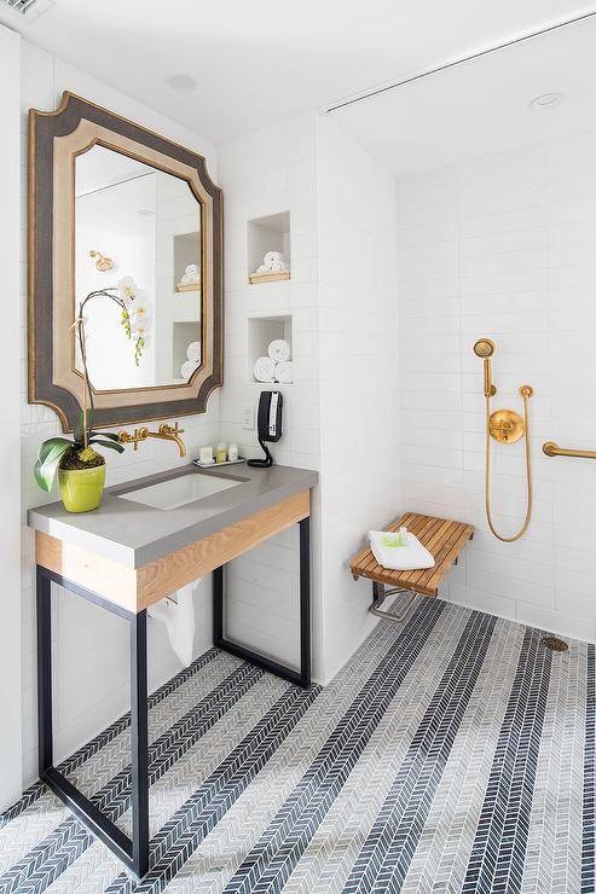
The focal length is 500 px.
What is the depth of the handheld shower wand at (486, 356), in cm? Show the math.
Opposite edges: (483, 338), (486, 398)
Actual size across the line of sight ~ 30.1 cm
Apparent size = sqrt((486 - 483)**2 + (398 - 338)**2) = 60 px
Depth = focal length * actual size / apparent size = 500 * 30.1 / 60 = 250.8 cm
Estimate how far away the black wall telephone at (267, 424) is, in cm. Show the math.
Opposite edges: (275, 389), (261, 468)
Actual size across the line of sight ~ 33.6 cm
Apparent size = sqrt((275 - 261)**2 + (468 - 389)**2) = 80 px
Depth = focal length * actual size / apparent size = 500 * 33.6 / 80 = 210.0 cm
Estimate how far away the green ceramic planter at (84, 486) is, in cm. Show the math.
Opposite edges: (81, 468), (81, 513)
Actual size across the line of sight ~ 14.0 cm
Apparent size = 513 - 468 = 45 px
Depth = focal length * actual size / apparent size = 500 * 14.0 / 45 = 155.6 cm
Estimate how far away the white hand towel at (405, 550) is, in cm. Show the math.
Opposite edges: (371, 553), (431, 553)
Actual size across the line of sight ~ 26.2 cm
Apparent size = 431 - 371 = 60 px
Depth = focal length * actual size / apparent size = 500 * 26.2 / 60 = 218.3 cm
